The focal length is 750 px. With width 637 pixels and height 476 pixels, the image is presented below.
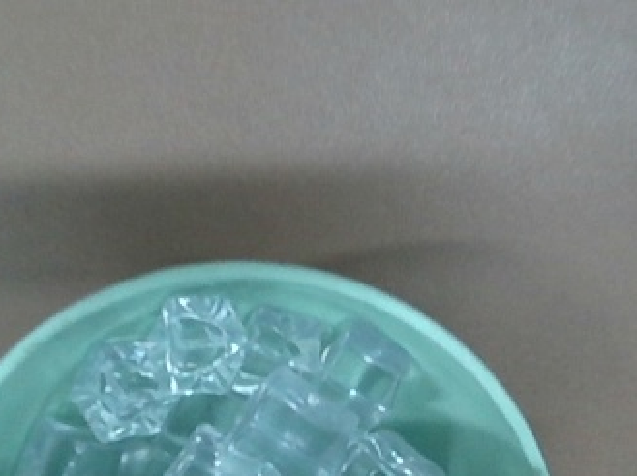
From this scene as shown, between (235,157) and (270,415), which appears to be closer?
(270,415)

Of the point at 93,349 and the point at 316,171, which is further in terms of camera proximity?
the point at 316,171

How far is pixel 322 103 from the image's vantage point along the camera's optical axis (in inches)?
7.86

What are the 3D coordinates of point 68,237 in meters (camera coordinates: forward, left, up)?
(0.208, 0.067, 0.000)

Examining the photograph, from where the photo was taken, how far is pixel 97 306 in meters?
0.157

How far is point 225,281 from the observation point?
6.29 inches

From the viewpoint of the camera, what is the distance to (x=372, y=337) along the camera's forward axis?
17.2cm

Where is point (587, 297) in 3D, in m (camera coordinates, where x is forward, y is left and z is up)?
(0.202, -0.075, -0.016)

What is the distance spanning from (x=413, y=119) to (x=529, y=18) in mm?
41

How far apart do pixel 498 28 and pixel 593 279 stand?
0.240ft

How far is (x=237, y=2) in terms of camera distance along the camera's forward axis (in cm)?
19.8

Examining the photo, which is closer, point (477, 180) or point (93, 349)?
point (93, 349)

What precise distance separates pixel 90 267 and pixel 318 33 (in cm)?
8.8

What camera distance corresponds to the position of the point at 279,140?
0.660 ft

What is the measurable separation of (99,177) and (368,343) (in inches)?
3.42

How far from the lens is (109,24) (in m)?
0.200

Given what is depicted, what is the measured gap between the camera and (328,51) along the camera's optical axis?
0.649 feet

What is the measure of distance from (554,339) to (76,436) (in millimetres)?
126

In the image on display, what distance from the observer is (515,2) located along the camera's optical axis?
7.63 inches

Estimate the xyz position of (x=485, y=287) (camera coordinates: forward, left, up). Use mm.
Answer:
(203, -46, -14)
